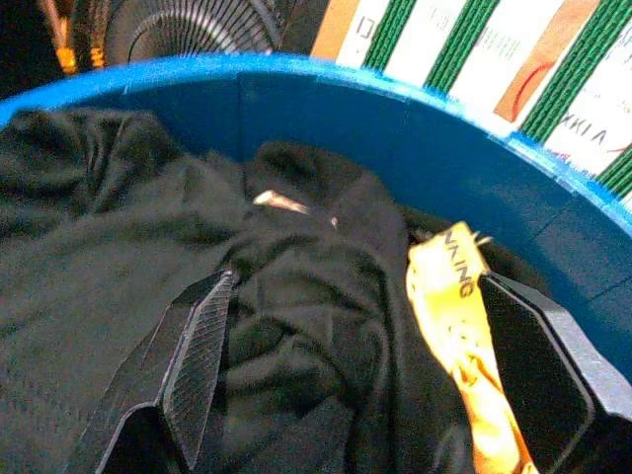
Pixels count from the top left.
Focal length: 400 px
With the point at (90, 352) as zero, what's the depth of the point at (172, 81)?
About 2.6 inches.
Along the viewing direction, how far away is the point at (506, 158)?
About 8.0 inches.
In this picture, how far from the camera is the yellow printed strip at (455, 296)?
About 6.5 inches.
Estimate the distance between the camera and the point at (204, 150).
About 7.8 inches.
